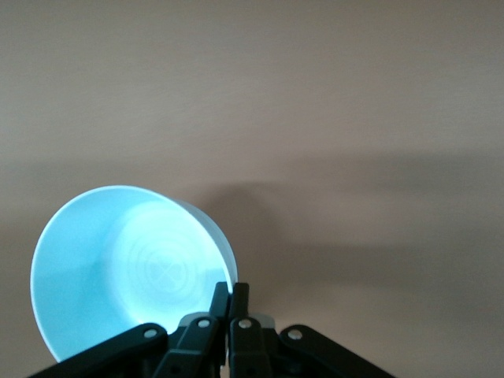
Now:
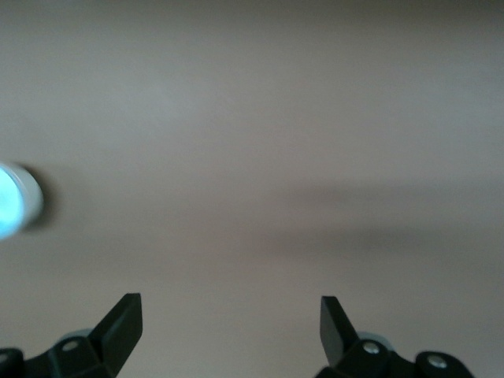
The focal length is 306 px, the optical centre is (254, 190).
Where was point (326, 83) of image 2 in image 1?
[385, 91]
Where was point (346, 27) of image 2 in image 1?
out of view
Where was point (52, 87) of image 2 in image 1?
out of view
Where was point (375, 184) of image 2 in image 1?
[480, 297]
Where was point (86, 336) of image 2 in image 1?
on the gripper
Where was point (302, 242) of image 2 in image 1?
out of view
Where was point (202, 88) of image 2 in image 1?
[138, 104]
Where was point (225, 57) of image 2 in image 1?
[178, 42]
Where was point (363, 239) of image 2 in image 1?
out of view
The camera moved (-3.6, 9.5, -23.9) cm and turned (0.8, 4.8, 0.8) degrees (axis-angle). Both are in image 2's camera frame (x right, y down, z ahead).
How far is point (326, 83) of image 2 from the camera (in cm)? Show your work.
In image 1: (385, 91)
Lens distortion: small
With the camera's turn undone = (385, 91) rotated by (-0.8, -4.8, -0.8) degrees = (354, 97)
Disparity in x = 354 - 326 = 28 px
Pixels from centre = 354 - 254 = 100 px
Depth = (focal length · move right - pixels from centre · move ahead) / disparity = (306 · (-3.6) - 100 · (-23.9)) / 28 = (-1101.6 - (-2390)) / 28 = 1288.4 / 28 = 46.0 cm
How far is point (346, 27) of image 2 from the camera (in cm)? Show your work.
In image 1: out of view, so can't triangulate
Depth by eye ≈ 45.6 cm
